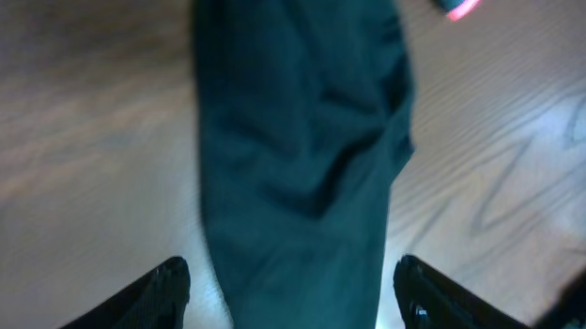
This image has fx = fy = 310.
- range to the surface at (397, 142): 24.9 cm
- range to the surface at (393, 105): 24.3 cm
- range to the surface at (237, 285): 22.6 cm
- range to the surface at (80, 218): 18.9 cm
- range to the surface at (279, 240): 23.0 cm
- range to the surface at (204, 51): 19.6 cm
